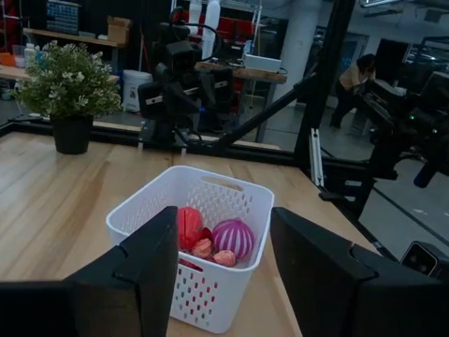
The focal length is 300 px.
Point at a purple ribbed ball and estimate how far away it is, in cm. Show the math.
Position in the image: (233, 237)
Endpoints: (227, 250), (242, 220)
Span in pixels = sqrt((242 - 227)^2 + (250 - 220)^2) = 34 px
True span ≈ 4.5 cm
Distance = focal length * true span / span in pixels = 300 * 4.5 / 34 = 39.7 cm
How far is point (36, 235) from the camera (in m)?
0.40
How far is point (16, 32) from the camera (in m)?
3.52
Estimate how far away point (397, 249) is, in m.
2.26
